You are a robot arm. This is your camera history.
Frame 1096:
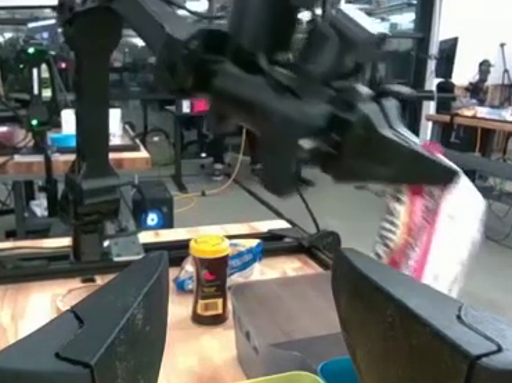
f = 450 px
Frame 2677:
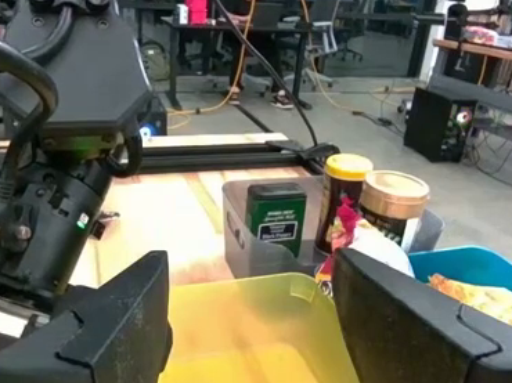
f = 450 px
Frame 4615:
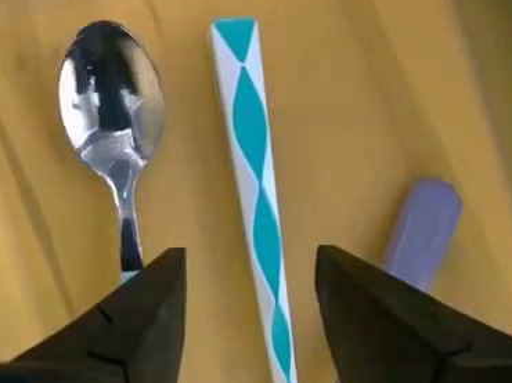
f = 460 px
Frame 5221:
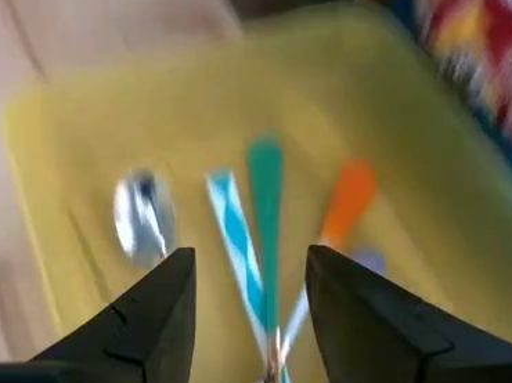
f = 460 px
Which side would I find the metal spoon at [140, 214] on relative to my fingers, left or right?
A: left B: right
A

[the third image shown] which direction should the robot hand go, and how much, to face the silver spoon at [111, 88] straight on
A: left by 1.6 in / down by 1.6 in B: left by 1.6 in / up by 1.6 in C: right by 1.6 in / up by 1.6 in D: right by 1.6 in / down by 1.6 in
B

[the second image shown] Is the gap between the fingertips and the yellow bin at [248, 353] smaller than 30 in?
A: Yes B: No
A

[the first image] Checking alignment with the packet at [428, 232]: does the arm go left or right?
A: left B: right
B

